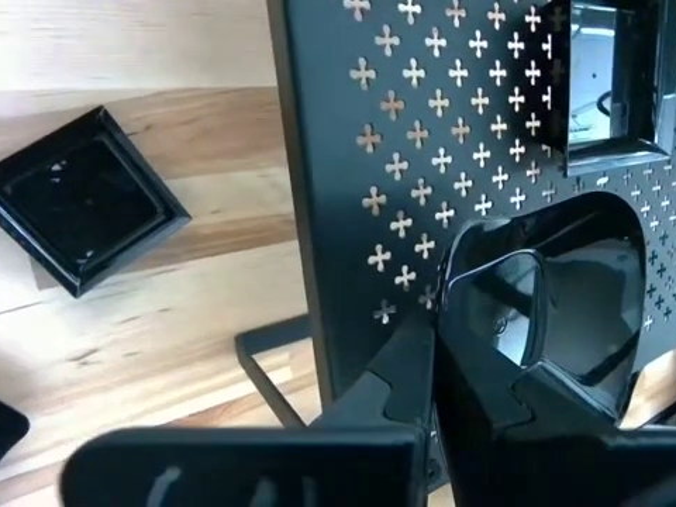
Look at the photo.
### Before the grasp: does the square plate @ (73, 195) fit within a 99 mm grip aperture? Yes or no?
Yes.

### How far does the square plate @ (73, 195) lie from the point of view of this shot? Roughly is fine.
About 21 cm.

